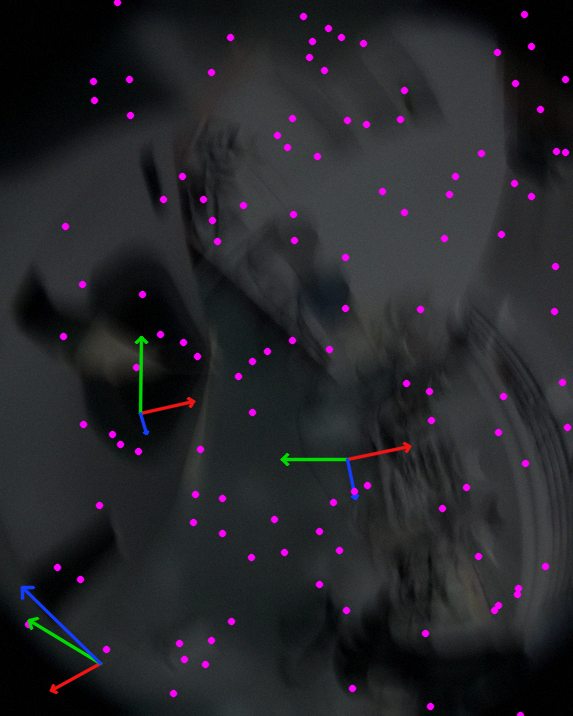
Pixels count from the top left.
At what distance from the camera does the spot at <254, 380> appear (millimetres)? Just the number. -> 1137
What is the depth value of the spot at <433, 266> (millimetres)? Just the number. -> 1321
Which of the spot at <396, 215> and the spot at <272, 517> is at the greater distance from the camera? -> spot at <396, 215>
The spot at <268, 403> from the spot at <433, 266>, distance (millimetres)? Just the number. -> 2088
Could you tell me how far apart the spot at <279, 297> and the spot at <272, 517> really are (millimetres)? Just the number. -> 1246
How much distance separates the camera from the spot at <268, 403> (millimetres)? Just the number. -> 1156
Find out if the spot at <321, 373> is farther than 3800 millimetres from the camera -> no
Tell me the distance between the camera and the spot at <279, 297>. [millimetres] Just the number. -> 893
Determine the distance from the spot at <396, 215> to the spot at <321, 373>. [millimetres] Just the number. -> 1877
